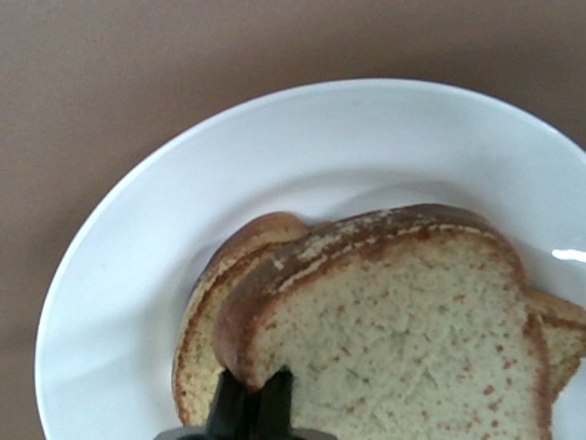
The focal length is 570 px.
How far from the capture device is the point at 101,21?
185 millimetres

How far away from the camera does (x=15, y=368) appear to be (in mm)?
231

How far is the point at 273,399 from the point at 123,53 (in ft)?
0.402

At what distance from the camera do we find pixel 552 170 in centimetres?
18.5

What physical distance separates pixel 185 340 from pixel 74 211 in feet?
0.220

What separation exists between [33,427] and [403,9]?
0.729 feet

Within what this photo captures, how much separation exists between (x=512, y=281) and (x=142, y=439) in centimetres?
14.4

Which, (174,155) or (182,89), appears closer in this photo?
(174,155)

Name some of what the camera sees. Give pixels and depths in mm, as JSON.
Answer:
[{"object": "plate", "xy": [145, 244], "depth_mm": 187}]

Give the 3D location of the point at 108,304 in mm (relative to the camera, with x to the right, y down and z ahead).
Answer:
(-62, 28, 191)

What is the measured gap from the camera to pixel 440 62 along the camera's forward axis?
201 millimetres

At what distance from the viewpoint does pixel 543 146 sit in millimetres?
180

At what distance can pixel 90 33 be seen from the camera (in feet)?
0.612

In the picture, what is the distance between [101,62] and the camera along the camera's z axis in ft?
0.624

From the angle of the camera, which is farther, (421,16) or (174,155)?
(421,16)

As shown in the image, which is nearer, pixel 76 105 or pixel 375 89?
pixel 375 89

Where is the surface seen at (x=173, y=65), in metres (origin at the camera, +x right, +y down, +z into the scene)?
(-0.041, -0.053, 0.193)

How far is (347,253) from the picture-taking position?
15.1 centimetres
